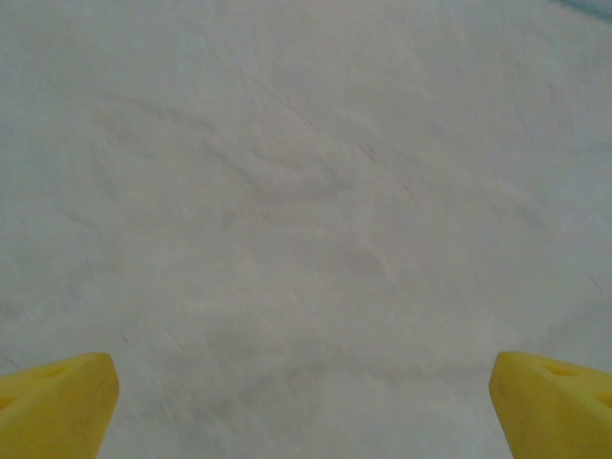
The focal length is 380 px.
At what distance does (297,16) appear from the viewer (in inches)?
11.12

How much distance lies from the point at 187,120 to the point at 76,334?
0.143 metres

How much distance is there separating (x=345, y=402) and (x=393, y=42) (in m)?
0.261

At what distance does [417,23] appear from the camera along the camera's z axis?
30.1cm

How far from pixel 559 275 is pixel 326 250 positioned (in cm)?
16.8

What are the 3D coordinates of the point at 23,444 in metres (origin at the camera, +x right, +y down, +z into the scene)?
(-0.048, 0.037, 0.064)

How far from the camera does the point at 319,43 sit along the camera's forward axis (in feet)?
0.916

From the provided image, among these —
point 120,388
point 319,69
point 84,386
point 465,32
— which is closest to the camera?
point 84,386

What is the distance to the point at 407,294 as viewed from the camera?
0.238 metres

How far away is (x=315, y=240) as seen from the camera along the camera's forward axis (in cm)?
23.7

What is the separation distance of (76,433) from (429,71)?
30.7 cm

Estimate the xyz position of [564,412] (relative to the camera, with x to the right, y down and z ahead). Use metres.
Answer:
(0.049, 0.034, 0.069)

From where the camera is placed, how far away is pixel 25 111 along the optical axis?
0.746ft

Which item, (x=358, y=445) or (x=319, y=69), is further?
(x=319, y=69)

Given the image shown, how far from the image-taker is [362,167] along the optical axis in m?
0.257

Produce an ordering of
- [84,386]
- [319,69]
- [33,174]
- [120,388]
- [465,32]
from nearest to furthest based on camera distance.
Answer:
[84,386] < [120,388] < [33,174] < [319,69] < [465,32]

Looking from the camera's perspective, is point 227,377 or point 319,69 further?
point 319,69

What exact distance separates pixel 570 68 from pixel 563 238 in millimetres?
158

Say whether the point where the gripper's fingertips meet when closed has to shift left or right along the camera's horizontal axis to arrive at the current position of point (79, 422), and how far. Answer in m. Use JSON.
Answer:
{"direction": "left", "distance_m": 0.048}

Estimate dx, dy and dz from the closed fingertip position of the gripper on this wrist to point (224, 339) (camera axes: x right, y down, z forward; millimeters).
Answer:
(-44, 26, 119)

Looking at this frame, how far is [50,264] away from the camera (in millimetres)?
206

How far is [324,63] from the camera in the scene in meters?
0.275

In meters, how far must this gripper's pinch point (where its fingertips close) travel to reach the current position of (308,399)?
0.132

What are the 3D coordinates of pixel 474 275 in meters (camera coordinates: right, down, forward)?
(0.116, 0.030, 0.249)

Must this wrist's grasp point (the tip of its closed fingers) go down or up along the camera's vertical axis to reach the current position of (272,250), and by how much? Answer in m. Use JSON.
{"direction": "up", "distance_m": 0.023}

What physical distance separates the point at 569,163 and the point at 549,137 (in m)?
0.025
